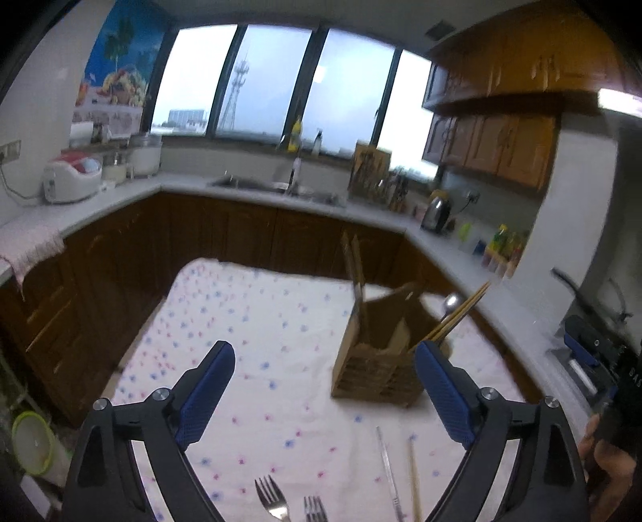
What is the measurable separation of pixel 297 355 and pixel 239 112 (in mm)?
1985

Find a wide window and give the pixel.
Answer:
[277,80]

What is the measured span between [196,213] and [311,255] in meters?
0.711

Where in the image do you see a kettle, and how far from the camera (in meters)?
(435,211), 1.430 meters

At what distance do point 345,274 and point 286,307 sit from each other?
3.217ft

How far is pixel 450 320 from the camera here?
0.337 m

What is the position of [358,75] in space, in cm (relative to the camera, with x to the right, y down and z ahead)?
(27.9, -164.6, 155.4)

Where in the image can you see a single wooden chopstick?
(414, 478)

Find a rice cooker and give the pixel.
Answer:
[72,179]

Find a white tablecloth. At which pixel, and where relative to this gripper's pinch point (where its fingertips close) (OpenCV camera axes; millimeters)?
[249,321], offset (-152, 62, 344)

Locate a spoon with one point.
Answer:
(450, 302)

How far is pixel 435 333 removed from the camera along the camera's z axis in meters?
0.348

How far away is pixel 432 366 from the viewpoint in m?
0.091

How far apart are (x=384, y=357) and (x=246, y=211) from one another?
116.1cm

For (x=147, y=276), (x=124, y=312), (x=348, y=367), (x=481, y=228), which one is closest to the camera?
(x=348, y=367)

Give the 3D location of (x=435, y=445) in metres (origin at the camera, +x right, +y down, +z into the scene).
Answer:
(0.180, 0.280, 0.299)

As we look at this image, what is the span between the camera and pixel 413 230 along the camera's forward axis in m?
1.407

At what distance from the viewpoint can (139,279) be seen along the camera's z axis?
3.633ft

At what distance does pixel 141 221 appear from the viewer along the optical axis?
1037 millimetres

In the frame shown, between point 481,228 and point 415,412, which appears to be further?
point 481,228

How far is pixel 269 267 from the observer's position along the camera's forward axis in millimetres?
1417

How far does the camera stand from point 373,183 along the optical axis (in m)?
1.657

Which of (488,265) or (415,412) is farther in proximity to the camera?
(488,265)
